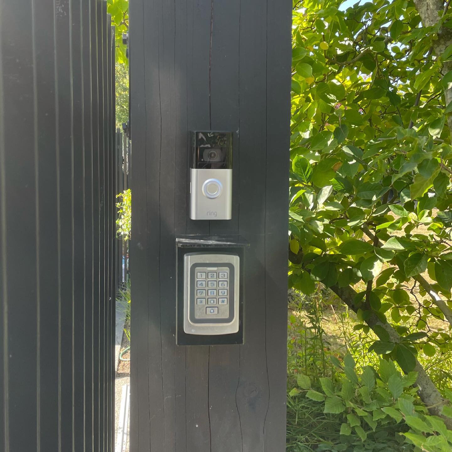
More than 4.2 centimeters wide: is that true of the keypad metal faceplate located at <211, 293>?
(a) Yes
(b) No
a
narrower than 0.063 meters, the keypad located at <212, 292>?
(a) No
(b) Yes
b
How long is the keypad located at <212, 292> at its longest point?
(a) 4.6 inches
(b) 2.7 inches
b
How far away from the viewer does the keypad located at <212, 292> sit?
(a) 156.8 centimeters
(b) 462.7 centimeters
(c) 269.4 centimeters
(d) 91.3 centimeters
d
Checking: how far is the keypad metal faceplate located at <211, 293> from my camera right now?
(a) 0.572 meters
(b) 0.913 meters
b
